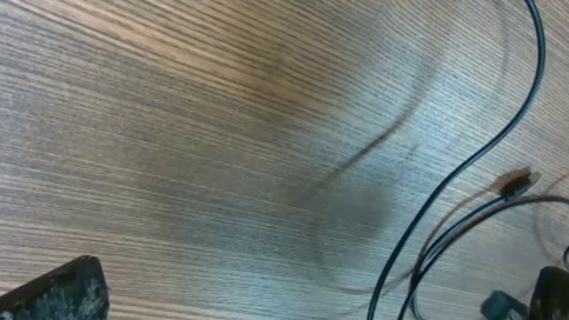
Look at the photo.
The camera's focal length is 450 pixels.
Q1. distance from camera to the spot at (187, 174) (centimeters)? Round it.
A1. The depth is 22 cm.

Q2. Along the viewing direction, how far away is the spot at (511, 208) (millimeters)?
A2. I'd estimate 320 mm.

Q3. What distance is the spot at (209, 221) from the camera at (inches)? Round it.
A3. The spot at (209, 221) sits about 9 in away.

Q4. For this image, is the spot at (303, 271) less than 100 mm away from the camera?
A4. No.

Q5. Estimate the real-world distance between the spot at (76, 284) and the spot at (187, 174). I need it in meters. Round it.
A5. Approximately 0.13 m.

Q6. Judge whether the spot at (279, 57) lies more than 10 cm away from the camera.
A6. Yes.

